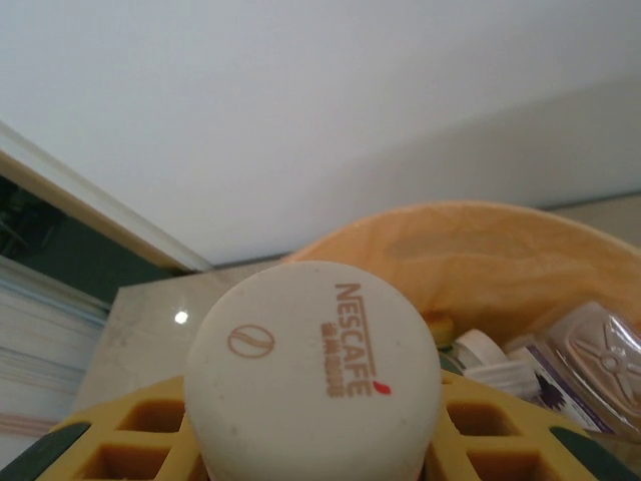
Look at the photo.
more distant: the surface at (x=568, y=58) or the surface at (x=303, y=253) ... The surface at (x=568, y=58).
Euclidean the surface at (x=450, y=417)–the surface at (x=69, y=132) ... 598 mm.
the surface at (x=89, y=365) depth (from camera) ... 809 mm.
range the surface at (x=303, y=253) to the surface at (x=161, y=412) ... 183 mm.
more remote of the surface at (x=69, y=132) and the surface at (x=161, y=412) ... The surface at (x=69, y=132).
the surface at (x=176, y=366) minus the surface at (x=450, y=417) depth ... 613 mm.
